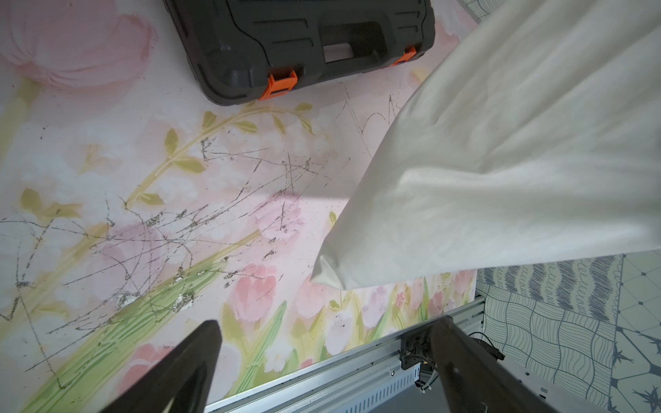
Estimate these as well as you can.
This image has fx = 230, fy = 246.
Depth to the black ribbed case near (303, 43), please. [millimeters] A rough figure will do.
243
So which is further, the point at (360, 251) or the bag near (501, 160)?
point at (360, 251)
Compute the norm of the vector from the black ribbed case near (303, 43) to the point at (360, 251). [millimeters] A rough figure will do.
207
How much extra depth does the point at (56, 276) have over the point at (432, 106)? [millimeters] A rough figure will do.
35
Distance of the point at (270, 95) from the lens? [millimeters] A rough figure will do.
269
